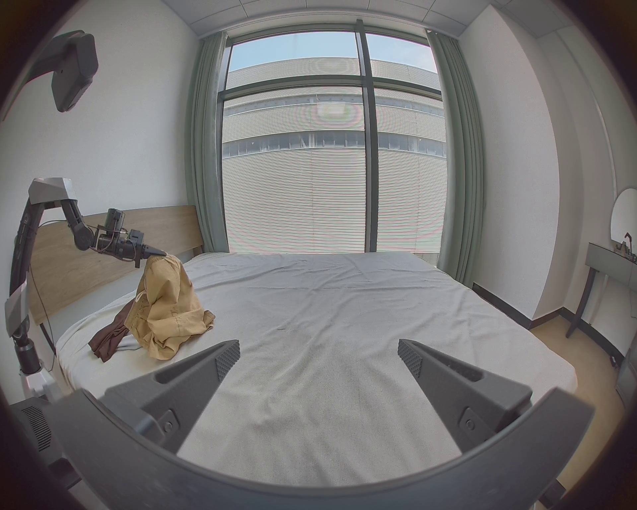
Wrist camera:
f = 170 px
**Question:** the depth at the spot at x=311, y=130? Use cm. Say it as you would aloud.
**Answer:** one hundred thirty-six centimetres

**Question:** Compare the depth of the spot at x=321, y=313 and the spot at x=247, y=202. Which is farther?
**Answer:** the spot at x=247, y=202

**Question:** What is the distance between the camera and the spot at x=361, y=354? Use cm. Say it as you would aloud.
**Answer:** forty-two centimetres

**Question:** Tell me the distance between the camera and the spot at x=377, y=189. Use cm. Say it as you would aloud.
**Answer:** one hundred thirty-six centimetres

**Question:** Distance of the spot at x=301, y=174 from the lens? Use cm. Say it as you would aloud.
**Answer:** one hundred forty-six centimetres

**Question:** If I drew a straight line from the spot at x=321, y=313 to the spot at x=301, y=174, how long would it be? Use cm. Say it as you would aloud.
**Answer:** one hundred twenty-seven centimetres

